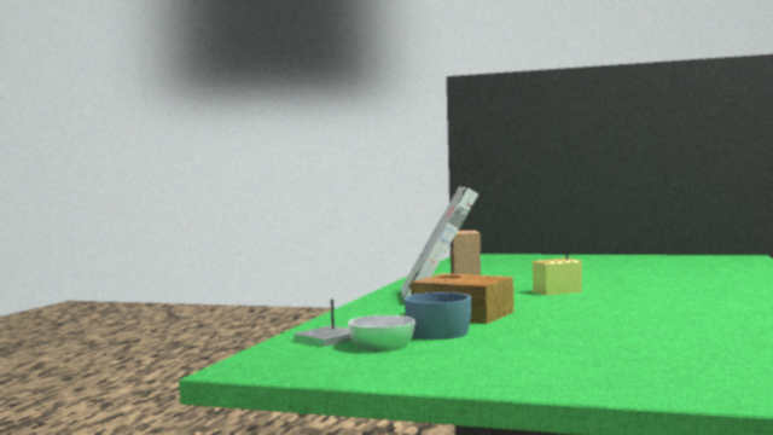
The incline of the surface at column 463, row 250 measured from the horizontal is 90°.
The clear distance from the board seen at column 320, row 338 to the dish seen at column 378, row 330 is 0.7 inches.
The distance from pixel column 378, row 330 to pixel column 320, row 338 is 3.8 inches.
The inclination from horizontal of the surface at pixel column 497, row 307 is 90°.
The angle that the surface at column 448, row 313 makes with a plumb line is 4°.
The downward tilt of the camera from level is 3°.
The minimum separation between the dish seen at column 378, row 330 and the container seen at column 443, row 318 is 0.6 inches.
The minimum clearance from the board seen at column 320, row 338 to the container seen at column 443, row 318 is 2.7 inches.
